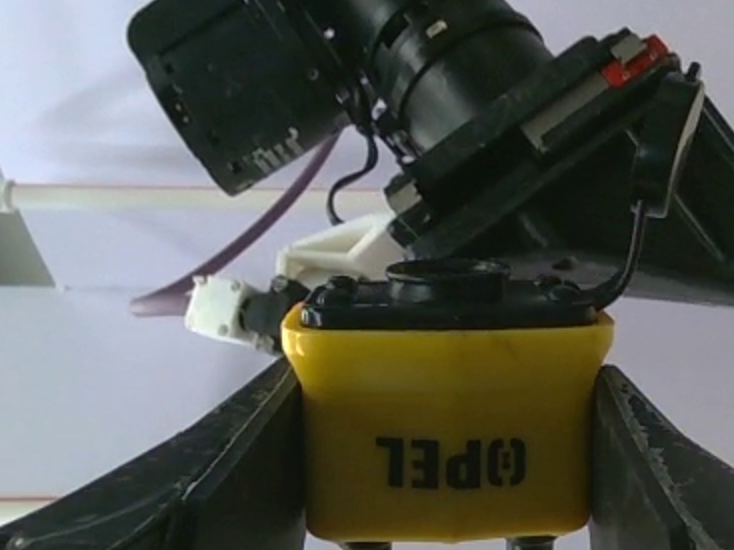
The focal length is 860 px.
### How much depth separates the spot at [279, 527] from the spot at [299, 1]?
17.4 centimetres

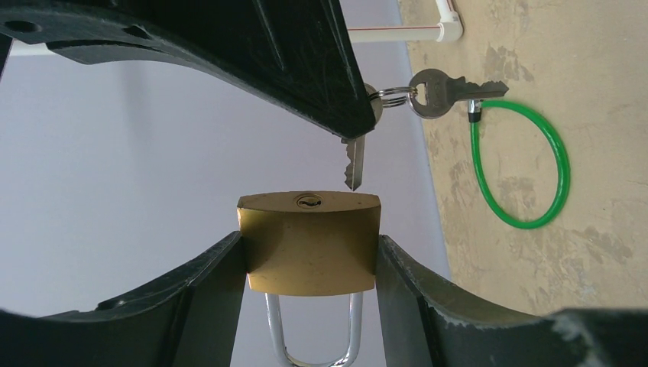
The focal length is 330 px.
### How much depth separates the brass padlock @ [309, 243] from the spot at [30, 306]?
50.6 centimetres

